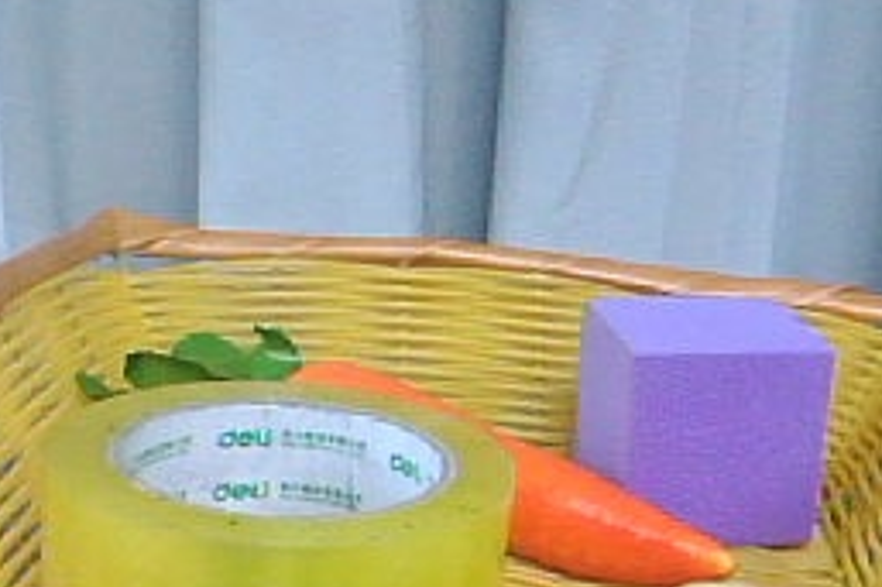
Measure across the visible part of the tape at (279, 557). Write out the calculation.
Actual size: about 10.2 cm
Opposite edges: (46, 564), (502, 564)
Size in pixels = 502 - 46 = 456 px
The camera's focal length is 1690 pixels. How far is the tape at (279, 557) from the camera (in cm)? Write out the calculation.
Depth = focal length * actual size / size in pixels = 1690 * 10.2 / 456 = 37.8 cm
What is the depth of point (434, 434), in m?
0.424
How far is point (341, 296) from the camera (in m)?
0.553
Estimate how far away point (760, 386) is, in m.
0.474
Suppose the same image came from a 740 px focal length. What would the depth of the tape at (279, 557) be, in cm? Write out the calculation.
Depth = focal length * actual size / size in pixels = 740 * 10.2 / 456 = 16.6 cm
